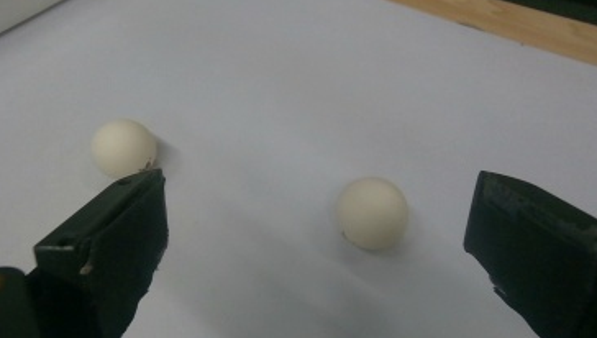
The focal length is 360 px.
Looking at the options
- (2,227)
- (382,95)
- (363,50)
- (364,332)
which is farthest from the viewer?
(363,50)

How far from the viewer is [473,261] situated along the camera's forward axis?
0.210 metres

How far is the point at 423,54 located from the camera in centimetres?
31.4

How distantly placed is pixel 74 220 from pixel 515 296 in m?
0.090

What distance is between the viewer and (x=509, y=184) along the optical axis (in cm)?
7.7

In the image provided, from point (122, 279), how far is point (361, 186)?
146 mm

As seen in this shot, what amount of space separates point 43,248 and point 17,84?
0.321 m

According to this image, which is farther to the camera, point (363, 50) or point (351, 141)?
point (363, 50)

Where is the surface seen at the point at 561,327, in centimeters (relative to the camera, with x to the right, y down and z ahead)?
(4.8, 2.9, 6.7)

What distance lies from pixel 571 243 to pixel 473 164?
0.198 meters

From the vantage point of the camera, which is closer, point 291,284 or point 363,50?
point 291,284

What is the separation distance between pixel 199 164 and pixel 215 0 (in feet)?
0.686

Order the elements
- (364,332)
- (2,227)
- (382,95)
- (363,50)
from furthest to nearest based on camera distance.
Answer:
(363,50)
(382,95)
(2,227)
(364,332)

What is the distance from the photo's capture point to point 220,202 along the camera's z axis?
0.754 ft

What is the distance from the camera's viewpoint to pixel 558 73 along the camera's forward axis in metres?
0.301

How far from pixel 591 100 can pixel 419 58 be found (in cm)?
13.1

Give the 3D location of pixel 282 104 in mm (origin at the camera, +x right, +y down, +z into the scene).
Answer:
(-13, -51, 280)

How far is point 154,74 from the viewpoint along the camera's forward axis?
0.301 meters

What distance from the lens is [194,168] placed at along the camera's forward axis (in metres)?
0.245

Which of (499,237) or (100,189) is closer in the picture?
(499,237)

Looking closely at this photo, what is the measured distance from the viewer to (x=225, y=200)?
0.231 metres

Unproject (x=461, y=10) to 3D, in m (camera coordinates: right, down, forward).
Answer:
(0.165, -0.160, 0.367)

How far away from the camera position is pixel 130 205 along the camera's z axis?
0.072 meters
